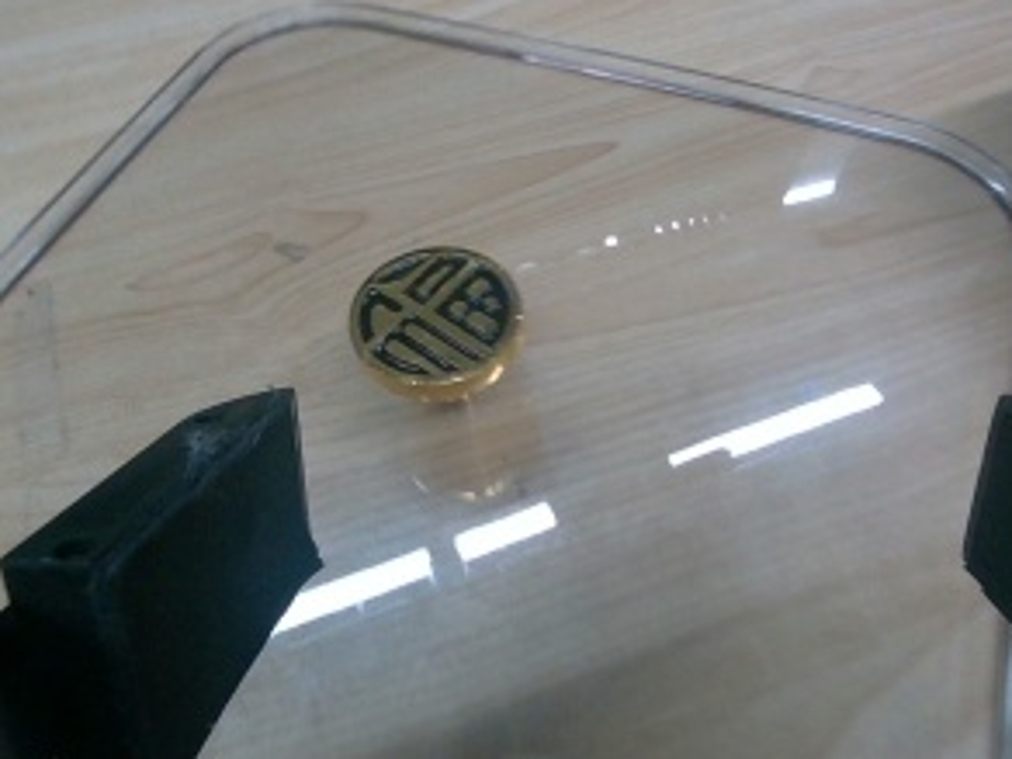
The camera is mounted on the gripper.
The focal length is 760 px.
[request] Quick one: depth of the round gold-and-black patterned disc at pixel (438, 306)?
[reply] Estimated at 14.4 cm.
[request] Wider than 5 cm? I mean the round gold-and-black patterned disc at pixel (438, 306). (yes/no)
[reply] No
